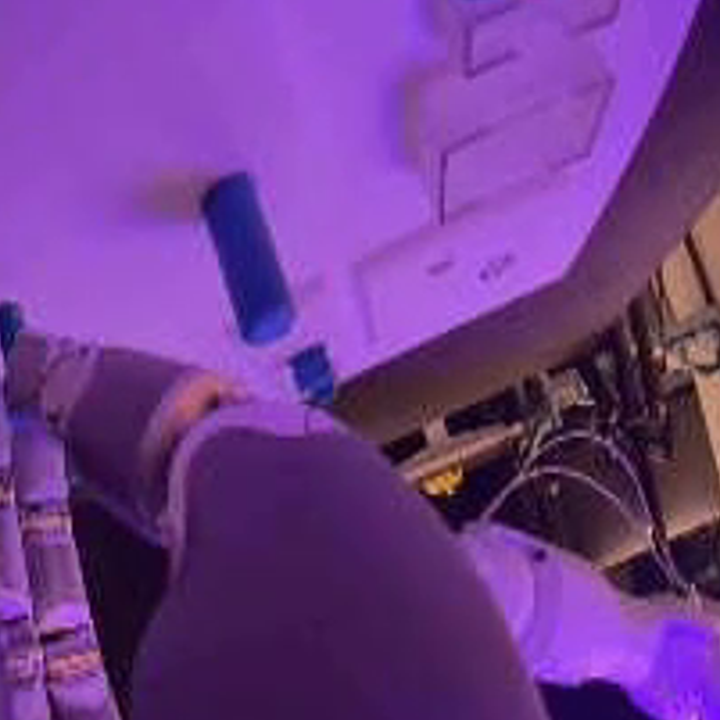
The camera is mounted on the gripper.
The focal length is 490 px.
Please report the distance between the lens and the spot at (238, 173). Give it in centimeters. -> 15.1cm or so.
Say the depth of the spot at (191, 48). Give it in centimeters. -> I'd estimate 11.0cm.
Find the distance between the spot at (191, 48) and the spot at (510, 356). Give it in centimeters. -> Looks like 54.0cm.
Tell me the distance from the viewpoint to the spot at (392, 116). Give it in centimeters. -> It's 16.8cm away.
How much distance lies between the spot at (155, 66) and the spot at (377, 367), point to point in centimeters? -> Straight line: 32.0cm.
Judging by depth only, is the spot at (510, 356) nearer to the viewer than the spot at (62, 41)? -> No
